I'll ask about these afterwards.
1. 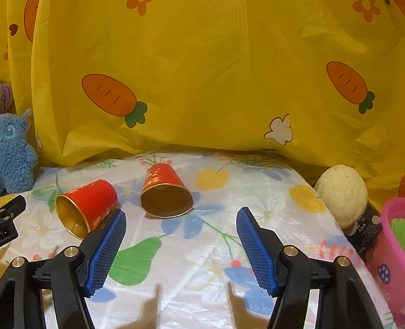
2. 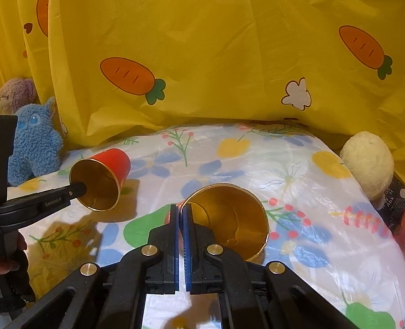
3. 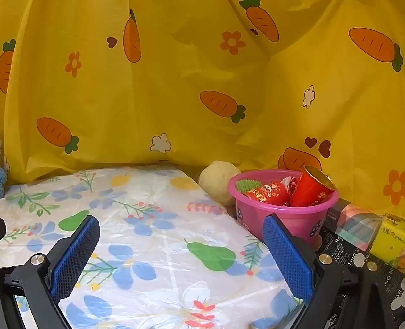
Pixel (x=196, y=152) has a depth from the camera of 64.3 cm.
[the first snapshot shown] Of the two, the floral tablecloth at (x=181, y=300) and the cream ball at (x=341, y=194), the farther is the cream ball.
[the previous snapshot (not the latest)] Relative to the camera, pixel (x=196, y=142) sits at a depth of 39.1 cm.
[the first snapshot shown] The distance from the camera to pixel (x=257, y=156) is 43.0 cm.
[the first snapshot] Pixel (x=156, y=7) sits 26.6 cm from the camera.
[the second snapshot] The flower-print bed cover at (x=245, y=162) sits 32.1 cm from the camera.
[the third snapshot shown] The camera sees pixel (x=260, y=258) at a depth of 28.3 cm.
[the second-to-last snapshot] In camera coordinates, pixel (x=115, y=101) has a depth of 41.5 cm.
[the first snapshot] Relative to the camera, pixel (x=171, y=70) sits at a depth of 32.0 cm.
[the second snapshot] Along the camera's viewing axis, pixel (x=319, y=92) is 31.5 cm out.
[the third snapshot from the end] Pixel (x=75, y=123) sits 35.5 cm from the camera.
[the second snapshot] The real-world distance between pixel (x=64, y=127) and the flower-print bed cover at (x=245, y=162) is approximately 42.0 cm.
